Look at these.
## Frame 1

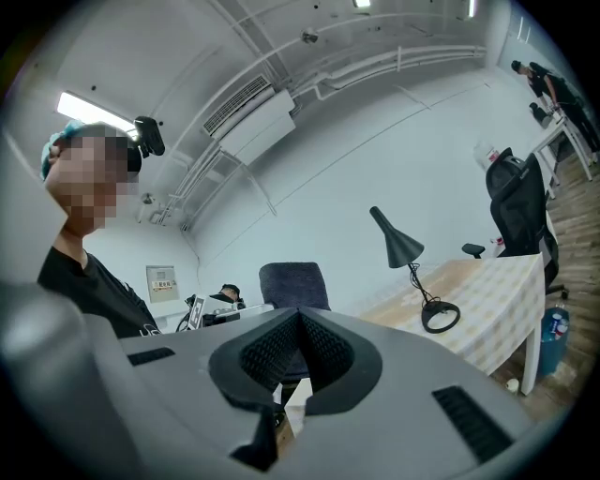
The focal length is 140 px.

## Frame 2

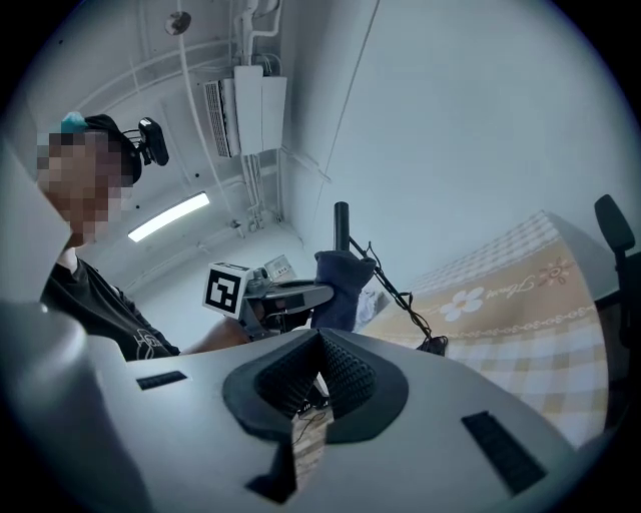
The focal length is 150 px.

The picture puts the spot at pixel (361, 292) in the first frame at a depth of 1.22 m.
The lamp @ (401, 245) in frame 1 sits 0.44 m from the camera.
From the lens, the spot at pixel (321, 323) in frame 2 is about 0.23 m away.
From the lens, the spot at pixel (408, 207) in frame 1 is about 1.16 m away.
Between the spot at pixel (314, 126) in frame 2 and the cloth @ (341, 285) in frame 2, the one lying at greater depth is the spot at pixel (314, 126) in frame 2.
